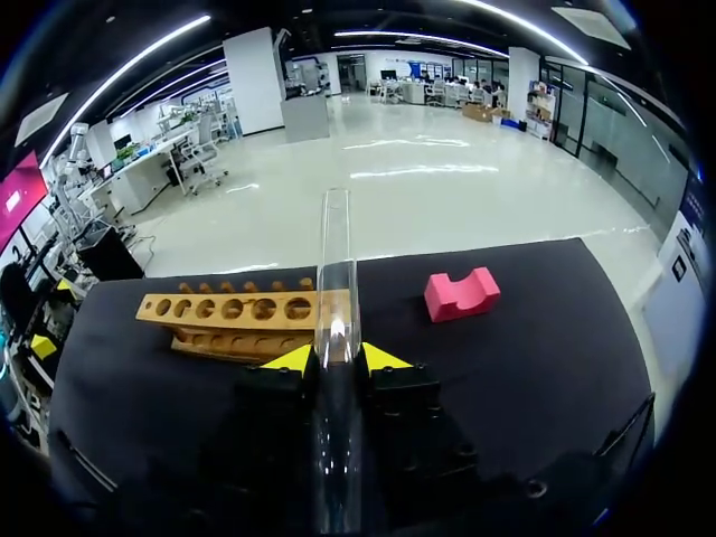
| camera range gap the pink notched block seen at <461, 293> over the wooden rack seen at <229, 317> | 2.3 inches |
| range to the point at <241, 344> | 9.2 inches |
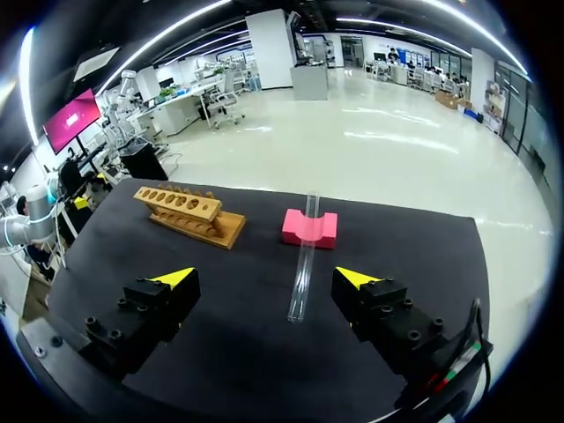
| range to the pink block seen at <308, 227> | 11.1 inches |
